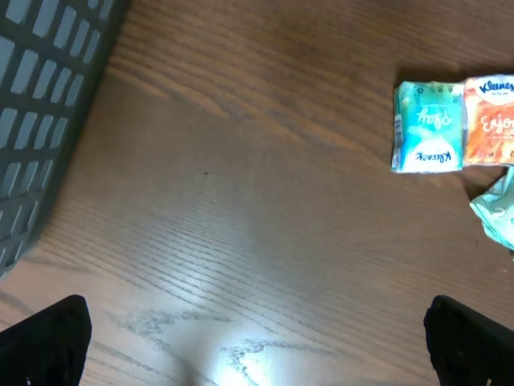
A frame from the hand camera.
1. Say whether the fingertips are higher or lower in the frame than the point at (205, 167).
Lower.
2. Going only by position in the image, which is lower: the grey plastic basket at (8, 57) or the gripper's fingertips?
The gripper's fingertips.
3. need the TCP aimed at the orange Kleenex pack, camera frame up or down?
Up.
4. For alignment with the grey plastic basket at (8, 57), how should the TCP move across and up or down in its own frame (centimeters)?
Left: 13.1 centimeters, up: 5.7 centimeters.
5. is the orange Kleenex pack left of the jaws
No.
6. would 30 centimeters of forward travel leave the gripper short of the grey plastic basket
No.
